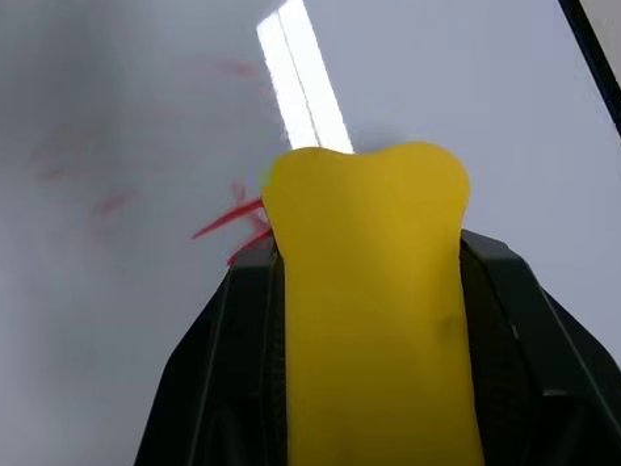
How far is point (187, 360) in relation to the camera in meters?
0.07

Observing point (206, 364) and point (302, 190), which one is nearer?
point (206, 364)

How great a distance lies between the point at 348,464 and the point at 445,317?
26mm

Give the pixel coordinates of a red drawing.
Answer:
(235, 214)

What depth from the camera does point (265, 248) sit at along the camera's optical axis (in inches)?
3.56

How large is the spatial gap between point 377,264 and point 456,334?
0.02 metres

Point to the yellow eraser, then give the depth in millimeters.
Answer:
(368, 324), 81 millimeters

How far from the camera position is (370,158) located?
3.75 inches

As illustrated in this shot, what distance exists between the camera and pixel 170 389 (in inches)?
2.53

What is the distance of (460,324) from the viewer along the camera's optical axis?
82mm

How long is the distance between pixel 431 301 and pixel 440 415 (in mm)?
17

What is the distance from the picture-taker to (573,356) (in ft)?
0.21

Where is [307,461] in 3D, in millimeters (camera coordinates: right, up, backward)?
(0, -32, -73)

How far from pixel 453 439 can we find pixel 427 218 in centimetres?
3.5

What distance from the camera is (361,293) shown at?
8.3 centimetres

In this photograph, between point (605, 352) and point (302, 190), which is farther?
point (302, 190)

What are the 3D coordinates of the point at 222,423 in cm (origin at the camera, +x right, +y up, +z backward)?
(-1.0, -2.2, -6.1)

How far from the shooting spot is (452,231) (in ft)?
0.29
